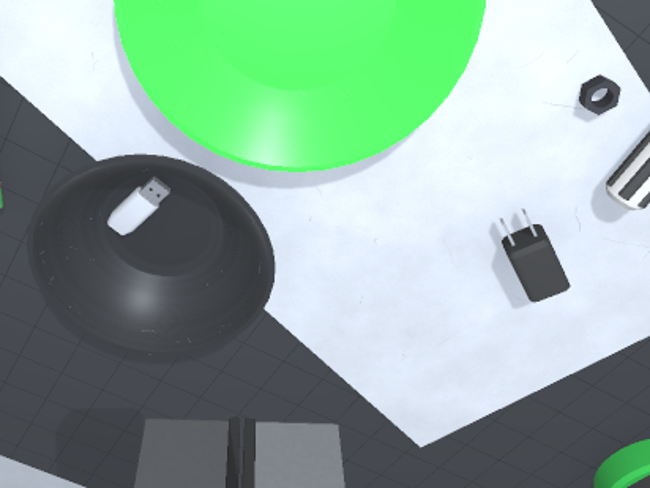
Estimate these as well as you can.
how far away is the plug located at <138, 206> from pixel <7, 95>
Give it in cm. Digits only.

9.0

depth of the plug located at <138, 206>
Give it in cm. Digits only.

37.6

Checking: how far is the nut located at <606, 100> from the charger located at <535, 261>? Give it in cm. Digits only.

9.3

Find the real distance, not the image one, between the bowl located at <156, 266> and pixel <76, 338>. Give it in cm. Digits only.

9.1

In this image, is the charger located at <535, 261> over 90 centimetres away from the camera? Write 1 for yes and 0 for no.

0

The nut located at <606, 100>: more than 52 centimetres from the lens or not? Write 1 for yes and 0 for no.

0

